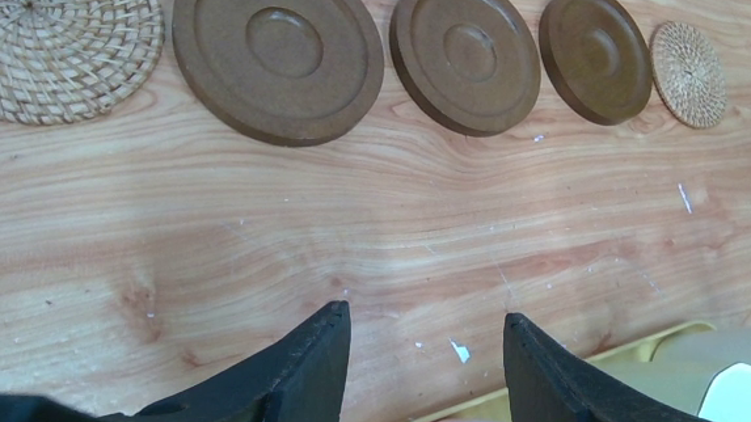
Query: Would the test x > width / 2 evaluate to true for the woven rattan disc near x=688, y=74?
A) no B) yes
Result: B
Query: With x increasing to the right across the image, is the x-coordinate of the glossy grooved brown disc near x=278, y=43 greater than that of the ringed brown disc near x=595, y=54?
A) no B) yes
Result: A
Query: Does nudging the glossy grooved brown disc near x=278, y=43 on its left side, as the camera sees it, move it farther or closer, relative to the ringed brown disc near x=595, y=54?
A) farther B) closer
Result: B
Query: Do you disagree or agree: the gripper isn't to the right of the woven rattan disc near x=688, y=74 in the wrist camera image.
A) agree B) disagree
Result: A
